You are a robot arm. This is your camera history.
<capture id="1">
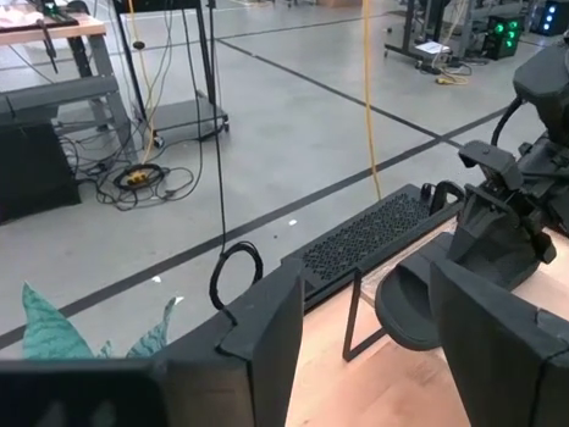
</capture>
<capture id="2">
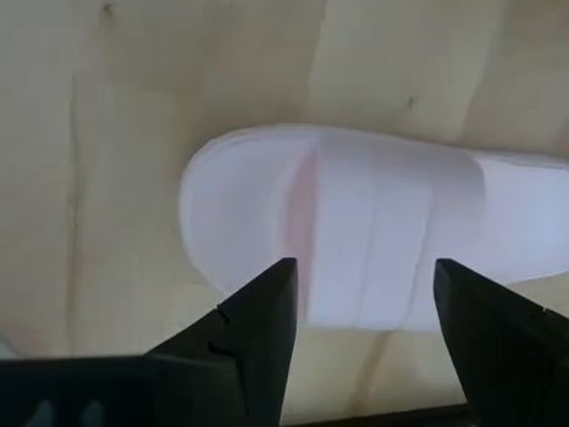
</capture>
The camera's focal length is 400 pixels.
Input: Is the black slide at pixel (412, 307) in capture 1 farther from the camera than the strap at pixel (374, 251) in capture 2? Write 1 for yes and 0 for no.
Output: 1
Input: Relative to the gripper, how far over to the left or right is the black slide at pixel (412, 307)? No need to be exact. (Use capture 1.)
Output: 66 millimetres to the right
